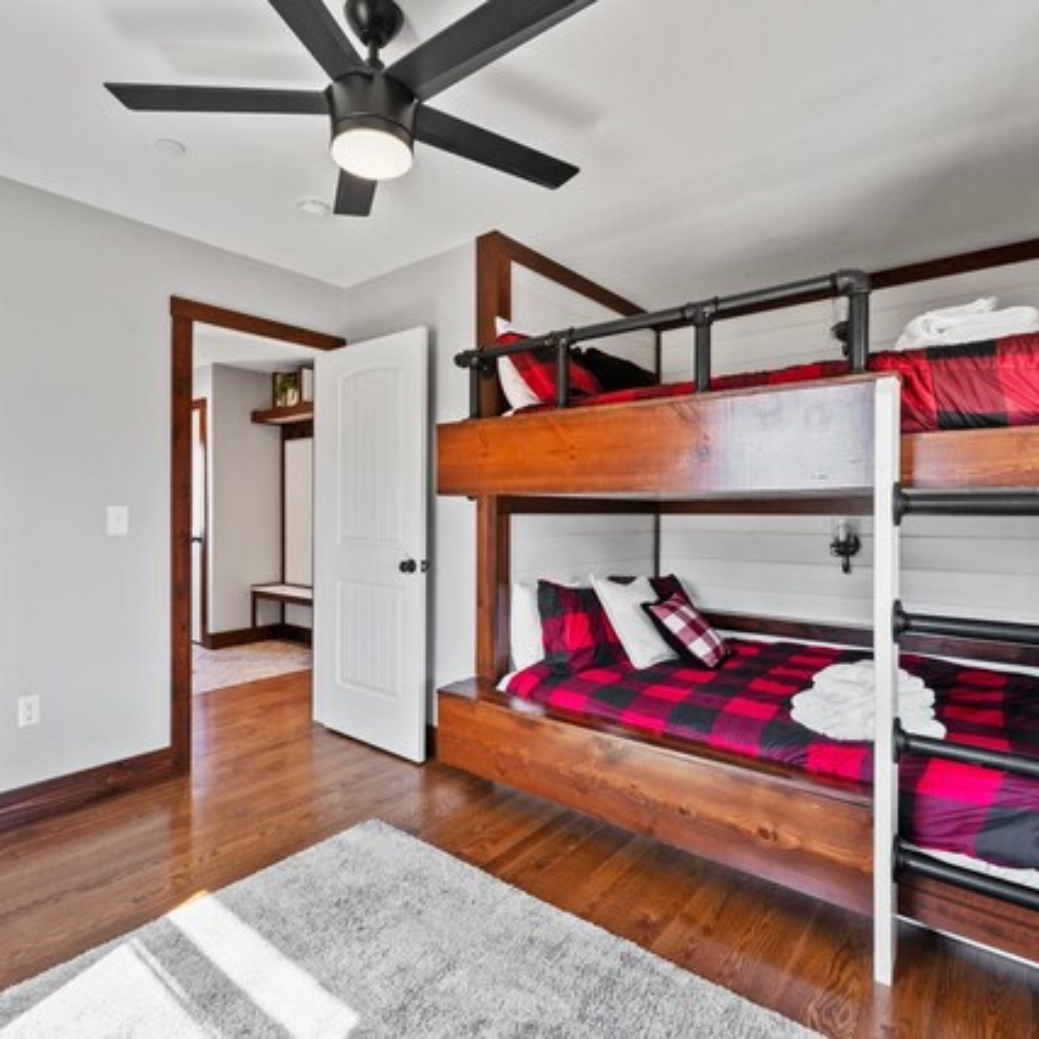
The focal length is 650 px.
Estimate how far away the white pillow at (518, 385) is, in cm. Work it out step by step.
Endpoints: (505, 355), (525, 408)
Real size ≈ 23.1 cm
Size in pixels = √((525 - 505)² + (408 - 355)²) = 57 px
Depth = focal length × real size / size in pixels = 650 × 23.1 / 57 = 263.4 cm
